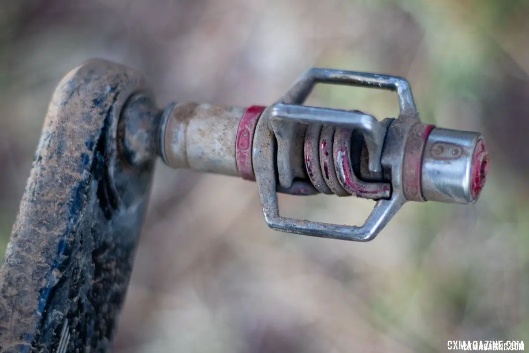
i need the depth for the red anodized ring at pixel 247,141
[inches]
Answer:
Approx. 9.1 inches
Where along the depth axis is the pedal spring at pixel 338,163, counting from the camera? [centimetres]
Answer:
Approx. 21.5 centimetres
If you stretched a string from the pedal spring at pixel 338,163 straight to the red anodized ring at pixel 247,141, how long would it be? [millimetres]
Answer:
Approx. 29 millimetres
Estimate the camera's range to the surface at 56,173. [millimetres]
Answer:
Approx. 233 millimetres
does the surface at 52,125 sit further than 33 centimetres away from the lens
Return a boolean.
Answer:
False
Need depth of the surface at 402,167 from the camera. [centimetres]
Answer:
Approx. 21.2 centimetres
